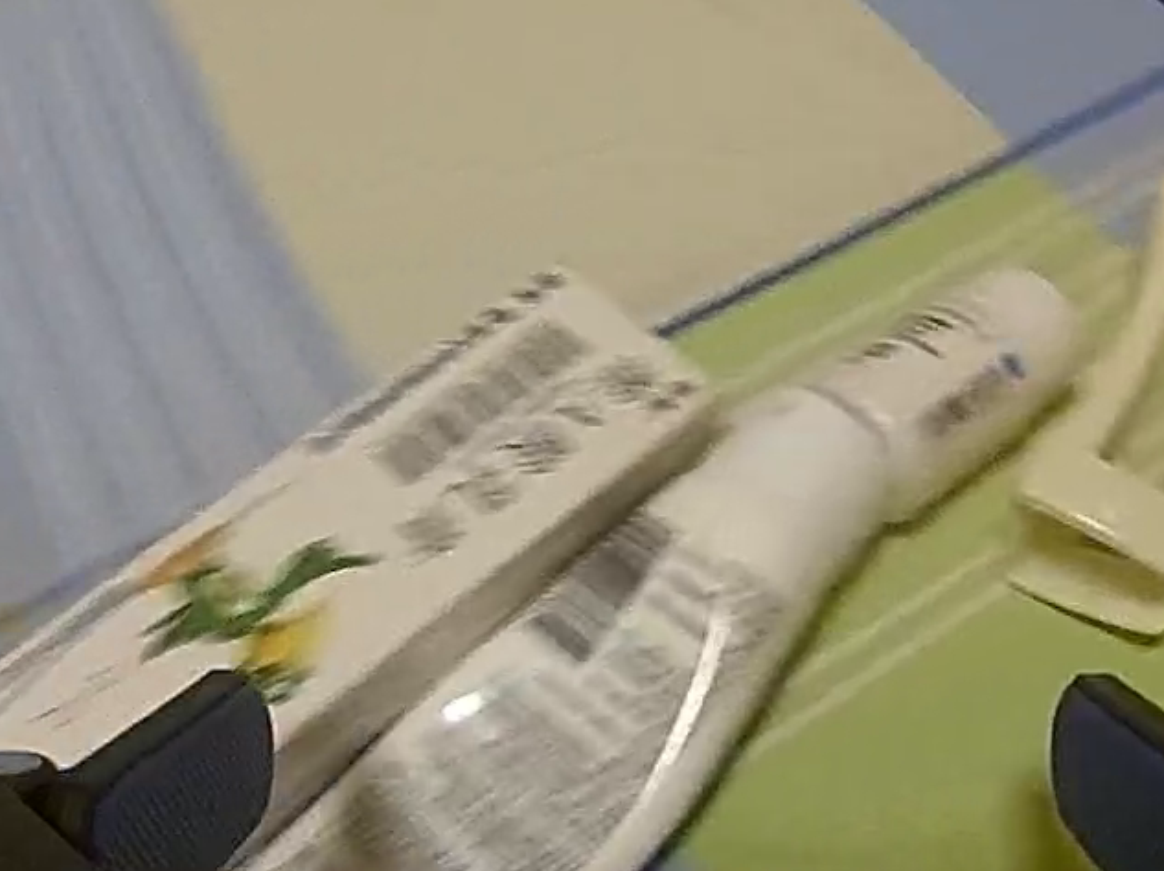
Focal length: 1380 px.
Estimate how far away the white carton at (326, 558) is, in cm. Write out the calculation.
Real span ≈ 4.0 cm
Edges: (261, 471), (424, 689)
Apparent span = √((424 − 261)² + (689 − 471)²) = 272 px
Distance from the camera = focal length × real span / apparent span = 1380 × 4.0 / 272 = 20.3 cm
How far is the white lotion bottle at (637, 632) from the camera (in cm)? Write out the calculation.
Real span ≈ 3.5 cm
Edges: (575, 564), (736, 740)
Apparent span = √((736 − 575)² + (740 − 564)²) = 239 px
Distance from the camera = focal length × real span / apparent span = 1380 × 3.5 / 239 = 20.2 cm
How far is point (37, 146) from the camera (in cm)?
26.5
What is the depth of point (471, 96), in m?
0.28
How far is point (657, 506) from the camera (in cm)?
20.3
